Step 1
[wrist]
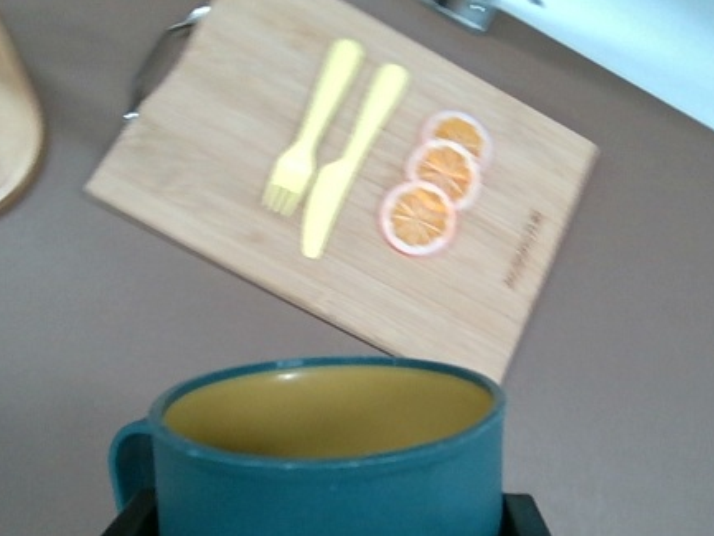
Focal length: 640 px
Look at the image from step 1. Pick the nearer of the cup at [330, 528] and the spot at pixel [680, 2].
The cup at [330, 528].
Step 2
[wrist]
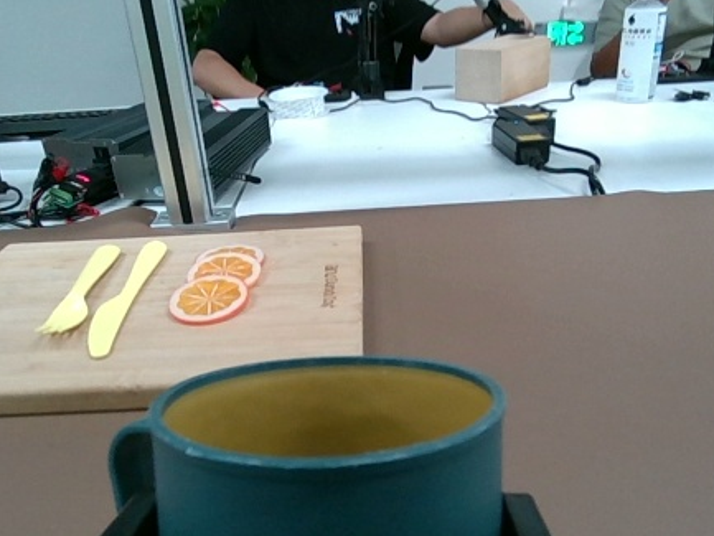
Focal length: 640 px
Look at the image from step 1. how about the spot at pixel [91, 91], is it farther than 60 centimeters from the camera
No.
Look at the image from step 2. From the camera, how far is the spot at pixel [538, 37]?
121.8 centimeters.
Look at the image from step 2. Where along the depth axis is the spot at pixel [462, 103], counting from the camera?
117.0 centimeters.
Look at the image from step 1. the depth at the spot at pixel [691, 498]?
48.9 centimeters.
